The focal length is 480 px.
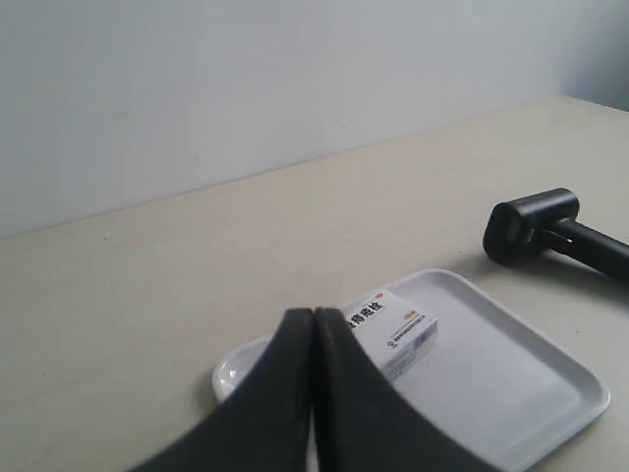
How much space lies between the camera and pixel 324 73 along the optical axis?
0.732 metres

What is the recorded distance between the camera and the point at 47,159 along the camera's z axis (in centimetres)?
59.7

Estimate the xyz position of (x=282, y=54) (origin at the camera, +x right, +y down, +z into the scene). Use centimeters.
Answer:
(-4.3, -22.6, 68.6)

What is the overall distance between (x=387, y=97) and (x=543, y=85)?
402 mm

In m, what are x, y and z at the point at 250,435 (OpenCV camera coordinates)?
(-0.008, 0.030, 0.066)

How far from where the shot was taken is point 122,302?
0.511 meters

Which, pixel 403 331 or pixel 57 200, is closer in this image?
pixel 403 331

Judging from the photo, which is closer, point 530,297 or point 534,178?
point 530,297

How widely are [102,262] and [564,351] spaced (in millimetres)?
490

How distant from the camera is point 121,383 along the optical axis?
41.5 centimetres

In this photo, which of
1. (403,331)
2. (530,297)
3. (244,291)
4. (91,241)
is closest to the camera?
(403,331)

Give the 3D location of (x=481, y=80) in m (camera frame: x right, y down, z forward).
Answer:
(0.312, -0.248, 0.902)

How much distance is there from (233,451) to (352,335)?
0.041m

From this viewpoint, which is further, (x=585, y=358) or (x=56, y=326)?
(x=56, y=326)

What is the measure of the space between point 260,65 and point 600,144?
1.720 ft

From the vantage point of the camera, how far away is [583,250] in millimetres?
479

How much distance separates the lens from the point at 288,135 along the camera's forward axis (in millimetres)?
752

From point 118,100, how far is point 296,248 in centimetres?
29.0

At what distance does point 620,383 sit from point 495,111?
702 mm

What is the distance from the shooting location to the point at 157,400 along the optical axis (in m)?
0.398

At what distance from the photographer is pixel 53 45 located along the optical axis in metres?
0.546

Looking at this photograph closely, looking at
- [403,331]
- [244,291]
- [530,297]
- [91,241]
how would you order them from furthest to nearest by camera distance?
[91,241]
[244,291]
[530,297]
[403,331]

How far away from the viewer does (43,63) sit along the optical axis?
549mm
